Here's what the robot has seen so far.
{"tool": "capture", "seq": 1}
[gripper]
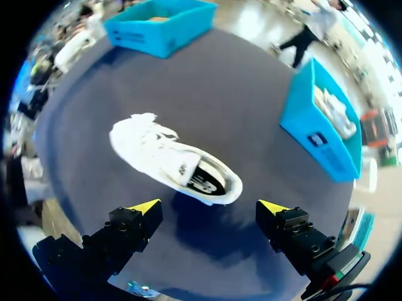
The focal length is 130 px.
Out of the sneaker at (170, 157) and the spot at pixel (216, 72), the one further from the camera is the spot at pixel (216, 72).
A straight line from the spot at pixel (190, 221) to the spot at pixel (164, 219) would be 6.0 centimetres long.
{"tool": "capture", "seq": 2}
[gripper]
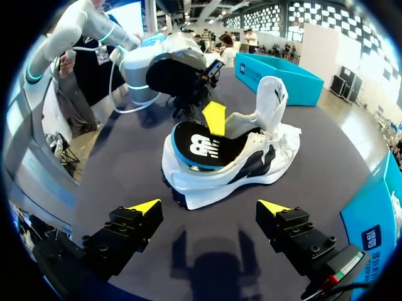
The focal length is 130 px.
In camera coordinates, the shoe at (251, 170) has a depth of 19.0 centimetres.
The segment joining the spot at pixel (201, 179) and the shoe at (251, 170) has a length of 7.9 centimetres.
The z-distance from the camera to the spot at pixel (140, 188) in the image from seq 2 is 23.6 centimetres.
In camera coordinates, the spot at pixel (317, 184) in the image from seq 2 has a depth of 21.9 centimetres.
